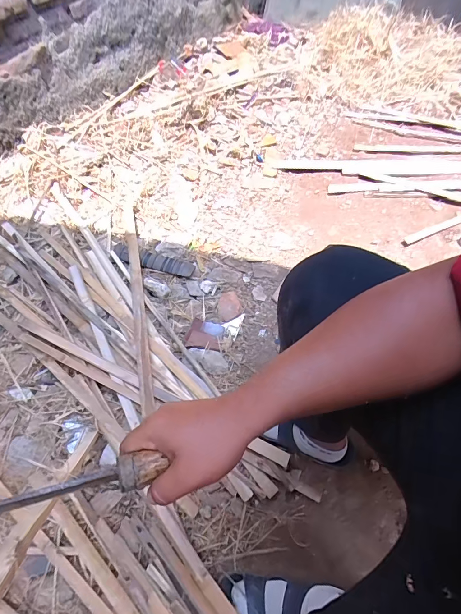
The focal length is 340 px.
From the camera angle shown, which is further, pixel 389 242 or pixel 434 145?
pixel 434 145

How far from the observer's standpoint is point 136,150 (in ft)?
3.961

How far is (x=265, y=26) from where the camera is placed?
1.733 meters

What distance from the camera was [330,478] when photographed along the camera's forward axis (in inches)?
26.74

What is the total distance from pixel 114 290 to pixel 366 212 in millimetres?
806

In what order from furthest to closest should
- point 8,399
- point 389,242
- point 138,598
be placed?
point 389,242 → point 8,399 → point 138,598

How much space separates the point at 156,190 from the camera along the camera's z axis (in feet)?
3.563

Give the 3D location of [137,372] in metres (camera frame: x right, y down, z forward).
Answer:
(-0.204, 0.144, 0.744)

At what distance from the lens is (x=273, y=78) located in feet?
4.987

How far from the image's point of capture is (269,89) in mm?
1474

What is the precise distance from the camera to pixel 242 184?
1.149 metres

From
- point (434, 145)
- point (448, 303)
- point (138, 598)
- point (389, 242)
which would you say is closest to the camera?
point (448, 303)

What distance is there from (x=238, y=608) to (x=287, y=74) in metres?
1.841

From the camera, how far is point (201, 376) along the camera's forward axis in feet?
2.467

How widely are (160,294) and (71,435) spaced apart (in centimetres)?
37.8

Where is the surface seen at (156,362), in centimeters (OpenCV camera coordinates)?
(-16.7, 12.6, 76.8)

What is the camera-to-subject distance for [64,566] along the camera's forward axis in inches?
22.96

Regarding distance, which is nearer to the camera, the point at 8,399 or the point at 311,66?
the point at 8,399

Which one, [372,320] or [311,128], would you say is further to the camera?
[311,128]

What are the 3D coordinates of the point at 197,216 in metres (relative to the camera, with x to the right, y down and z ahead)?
(-0.103, -0.281, 1.048)

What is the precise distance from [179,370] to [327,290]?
0.422 metres

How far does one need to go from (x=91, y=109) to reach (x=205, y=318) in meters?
1.187

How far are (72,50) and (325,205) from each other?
117.1cm
